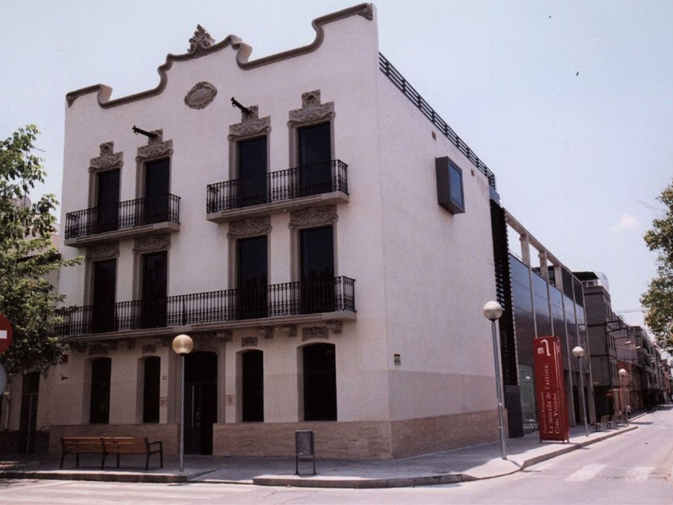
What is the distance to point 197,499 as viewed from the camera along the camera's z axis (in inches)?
470

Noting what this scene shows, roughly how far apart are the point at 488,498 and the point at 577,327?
42.1 metres

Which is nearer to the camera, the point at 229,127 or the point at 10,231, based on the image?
the point at 10,231

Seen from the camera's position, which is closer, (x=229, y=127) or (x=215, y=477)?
(x=215, y=477)

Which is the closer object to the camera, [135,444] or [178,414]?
[135,444]

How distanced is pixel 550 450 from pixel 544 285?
2070 cm

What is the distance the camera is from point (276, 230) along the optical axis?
70.1ft

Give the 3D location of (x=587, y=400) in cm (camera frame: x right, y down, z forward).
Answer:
(1937, 1143, 4942)

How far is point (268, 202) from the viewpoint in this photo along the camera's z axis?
69.5ft

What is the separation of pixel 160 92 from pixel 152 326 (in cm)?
901

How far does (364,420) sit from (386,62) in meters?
11.9

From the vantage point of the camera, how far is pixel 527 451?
68.7ft

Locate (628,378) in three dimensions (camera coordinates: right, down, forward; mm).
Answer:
(31904, 13744, 70034)

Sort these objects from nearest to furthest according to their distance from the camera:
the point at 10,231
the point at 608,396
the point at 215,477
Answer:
the point at 215,477
the point at 10,231
the point at 608,396

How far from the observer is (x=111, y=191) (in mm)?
25305

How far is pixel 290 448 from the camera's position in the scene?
19.6 m

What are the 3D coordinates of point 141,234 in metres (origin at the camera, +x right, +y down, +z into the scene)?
(-7.10, -0.67, 23.38)

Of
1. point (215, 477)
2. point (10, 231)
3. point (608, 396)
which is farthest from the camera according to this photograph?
point (608, 396)

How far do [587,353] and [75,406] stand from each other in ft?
140

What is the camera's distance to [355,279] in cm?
1973

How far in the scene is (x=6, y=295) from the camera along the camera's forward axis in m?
18.0

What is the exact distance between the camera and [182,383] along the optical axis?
650 inches

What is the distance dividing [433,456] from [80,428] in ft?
41.8
